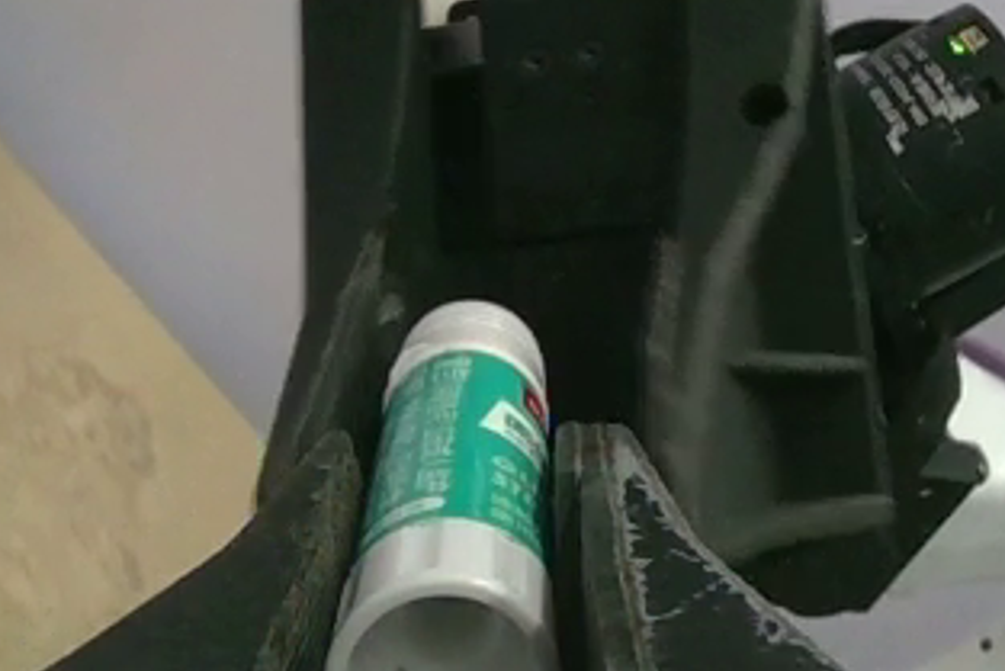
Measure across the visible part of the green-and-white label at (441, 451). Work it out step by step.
Actual span: about 1.5 cm
Opposite edges: (378, 450), (542, 453)
Span in the image = sqrt((542 - 378)^2 + (453 - 450)^2) = 164 px
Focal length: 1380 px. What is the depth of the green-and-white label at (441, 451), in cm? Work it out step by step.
Depth = focal length * actual span / span in the image = 1380 * 1.5 / 164 = 12.6 cm
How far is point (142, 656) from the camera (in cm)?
8.4
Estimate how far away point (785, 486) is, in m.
0.20
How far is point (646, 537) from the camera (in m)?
0.11
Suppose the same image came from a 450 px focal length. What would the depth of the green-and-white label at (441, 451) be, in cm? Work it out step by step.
Depth = focal length * actual span / span in the image = 450 * 1.5 / 164 = 4.1 cm
